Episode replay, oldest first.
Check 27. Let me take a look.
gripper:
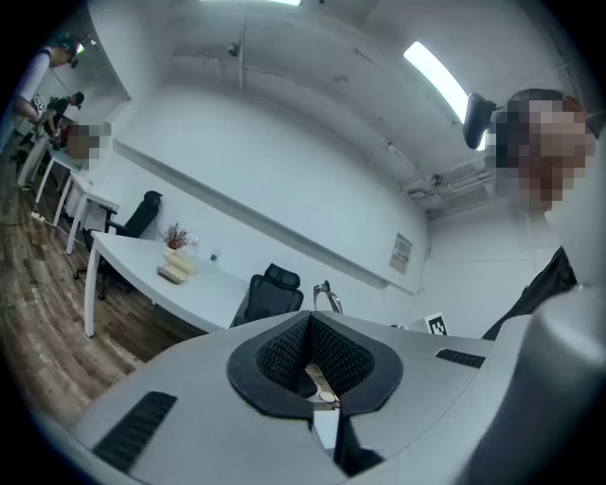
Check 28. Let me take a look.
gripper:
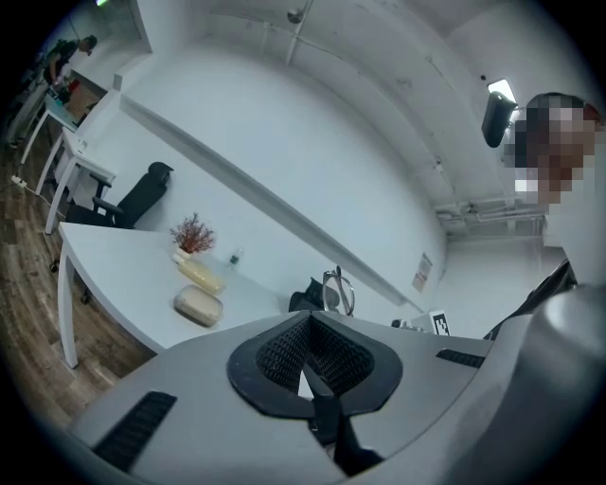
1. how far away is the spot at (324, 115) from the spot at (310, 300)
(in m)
1.84
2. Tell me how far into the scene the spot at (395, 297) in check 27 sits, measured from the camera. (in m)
1.98
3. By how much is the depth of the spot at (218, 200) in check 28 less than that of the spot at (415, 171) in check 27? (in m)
0.65
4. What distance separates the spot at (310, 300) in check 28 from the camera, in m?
1.02
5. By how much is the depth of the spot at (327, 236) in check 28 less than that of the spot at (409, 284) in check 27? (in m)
0.70
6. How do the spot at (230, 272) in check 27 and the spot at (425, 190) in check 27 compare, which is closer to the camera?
spot at (230, 272) in check 27
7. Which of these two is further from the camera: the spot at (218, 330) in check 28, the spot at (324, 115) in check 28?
spot at (324, 115) in check 28
